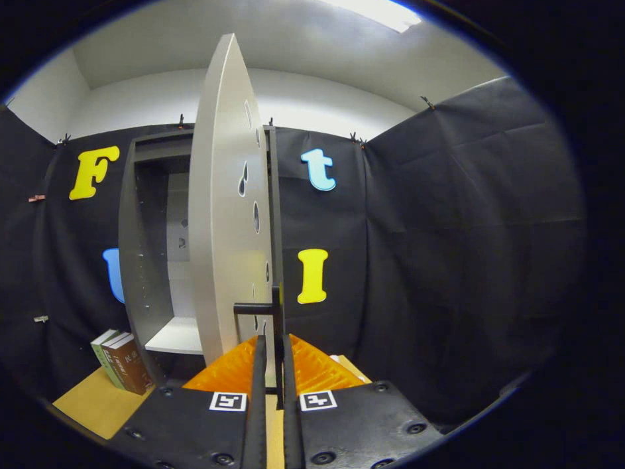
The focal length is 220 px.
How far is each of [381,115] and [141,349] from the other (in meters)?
2.440

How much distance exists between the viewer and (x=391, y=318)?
3.670 feet

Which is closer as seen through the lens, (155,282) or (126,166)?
(126,166)

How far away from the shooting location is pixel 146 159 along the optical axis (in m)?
0.402

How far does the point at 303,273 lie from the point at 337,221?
393 millimetres

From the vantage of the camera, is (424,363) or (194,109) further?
(194,109)

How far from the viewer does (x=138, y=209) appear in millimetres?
443

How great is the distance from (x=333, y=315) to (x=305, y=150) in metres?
1.146

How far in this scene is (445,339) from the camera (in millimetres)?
743

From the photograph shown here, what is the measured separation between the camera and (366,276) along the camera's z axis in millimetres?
1333

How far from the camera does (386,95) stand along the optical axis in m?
1.861

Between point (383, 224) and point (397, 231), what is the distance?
132 mm

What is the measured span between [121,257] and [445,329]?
121.2cm

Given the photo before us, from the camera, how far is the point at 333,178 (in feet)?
4.224

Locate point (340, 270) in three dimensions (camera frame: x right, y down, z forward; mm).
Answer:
(168, 238, 1259)

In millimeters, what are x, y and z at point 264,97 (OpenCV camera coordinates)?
(-286, -1126, 1224)

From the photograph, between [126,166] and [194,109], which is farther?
[194,109]

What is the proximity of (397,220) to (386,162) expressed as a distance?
0.412m

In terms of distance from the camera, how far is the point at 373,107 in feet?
5.629

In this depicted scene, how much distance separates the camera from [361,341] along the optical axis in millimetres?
1282

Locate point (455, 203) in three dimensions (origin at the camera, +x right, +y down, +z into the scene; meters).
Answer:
(0.610, -0.153, 0.762)

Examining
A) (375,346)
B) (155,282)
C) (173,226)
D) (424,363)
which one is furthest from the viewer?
(375,346)

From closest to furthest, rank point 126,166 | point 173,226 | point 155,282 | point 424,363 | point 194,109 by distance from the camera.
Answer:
point 126,166 < point 155,282 < point 173,226 < point 424,363 < point 194,109
